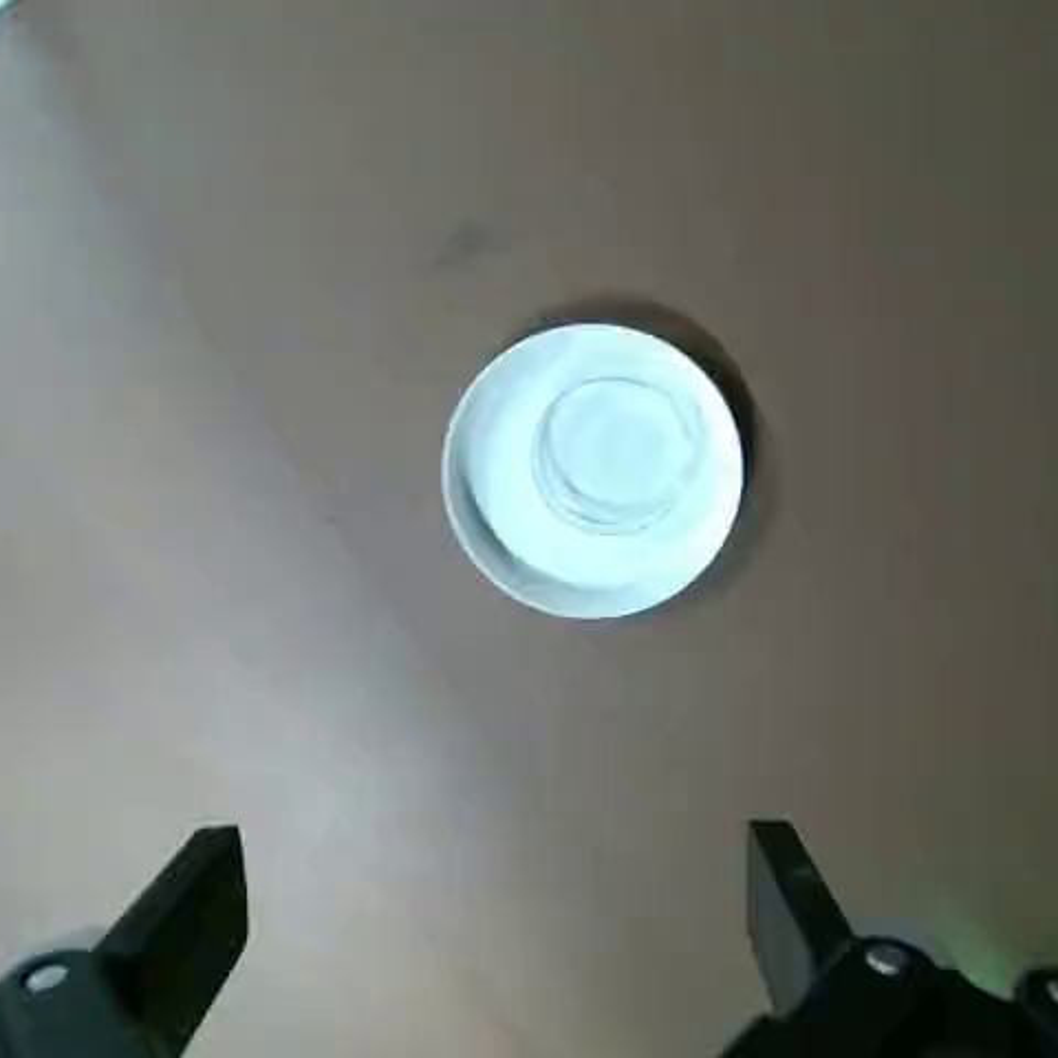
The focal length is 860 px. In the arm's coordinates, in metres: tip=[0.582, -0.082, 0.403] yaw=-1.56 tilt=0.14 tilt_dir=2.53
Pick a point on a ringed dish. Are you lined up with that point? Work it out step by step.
Ringed dish: at (596, 468)
Where the gripper would land: (587, 478)
Gap right in the image ≈ 0.005 m
Gap up in the image ≈ 0.006 m
Image right, in the arm's axes = (cos(yaw), sin(yaw)) = (cos(-1.56), sin(-1.56)) = (0.011, -1.000)
Image up, in the arm's axes = (-sin(yaw), cos(yaw)) = (1.000, 0.011)
Move = gap right · image right + gap up · image up = 0.005 · (0.011, -1.000) + 0.006 · (1.000, 0.011) = (0.006, -0.005) m
Target = tip + move = (0.582, -0.082) + (0.006, -0.005) = (0.588, -0.087) m
Distance to move = √(0.006² + (-0.005)²) = 0.008 m
Lined up (within 0.02 m)? 0.008 < 0.02, so yes
